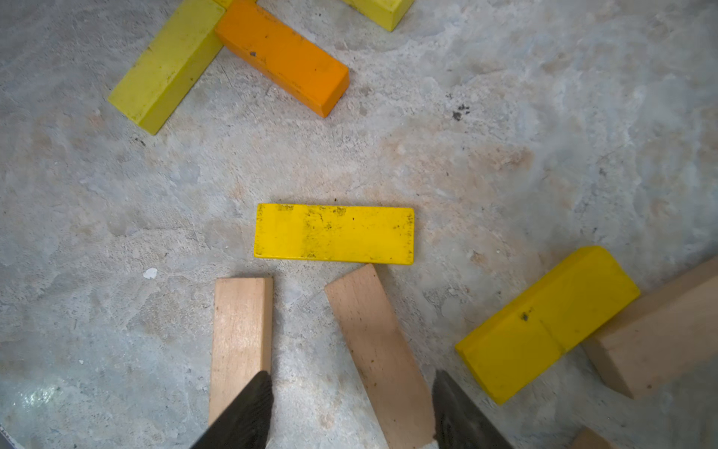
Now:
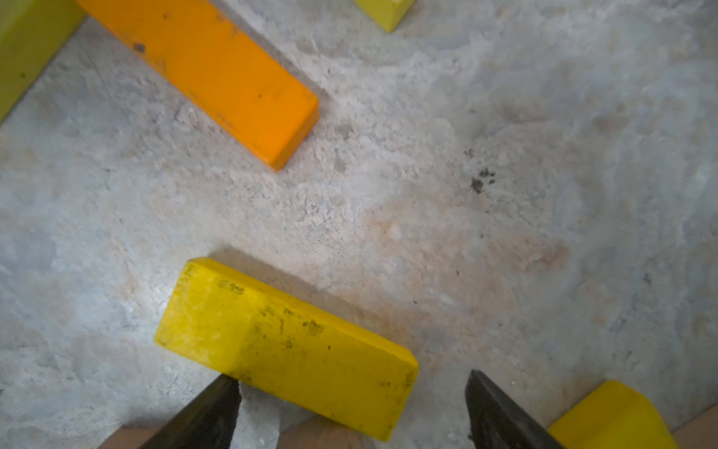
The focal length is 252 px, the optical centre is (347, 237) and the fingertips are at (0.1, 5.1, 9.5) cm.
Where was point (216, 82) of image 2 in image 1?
[291, 65]
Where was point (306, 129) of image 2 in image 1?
[341, 89]
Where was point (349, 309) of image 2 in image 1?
[372, 201]
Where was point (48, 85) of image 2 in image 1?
[201, 84]
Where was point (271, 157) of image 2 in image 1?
[322, 102]
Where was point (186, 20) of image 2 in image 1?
[277, 36]
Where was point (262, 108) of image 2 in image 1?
[316, 76]
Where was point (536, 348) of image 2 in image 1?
[513, 226]
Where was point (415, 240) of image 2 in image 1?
[415, 154]
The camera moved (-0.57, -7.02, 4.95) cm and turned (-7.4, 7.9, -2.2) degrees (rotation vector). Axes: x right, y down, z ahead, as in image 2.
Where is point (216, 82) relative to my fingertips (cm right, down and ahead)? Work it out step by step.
Same point in image 1: (291, 65)
Lens distortion: small, but non-square pixels can throw off triangulation
Depth by eye: about 8.7 cm
Right of the camera: about -4.5 cm
Down from the camera: about -5.0 cm
Offset = (right, down, depth) - fingertips = (-4.5, -5.0, 8.7) - (0.1, 5.1, 9.5) = (-4.6, -10.1, -0.8) cm
If I closed now, would that point be between the fingertips? no
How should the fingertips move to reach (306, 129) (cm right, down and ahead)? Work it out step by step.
Same point in image 1: (341, 89)
Lens distortion: small, but non-square pixels can throw off triangulation
Depth by eye: about 9.8 cm
Right of the camera: about -1.6 cm
Down from the camera: about -3.9 cm
Offset = (right, down, depth) - fingertips = (-1.6, -3.9, 9.8) - (0.1, 5.1, 9.5) = (-1.7, -9.0, 0.3) cm
If I closed now, would that point be between the fingertips? no
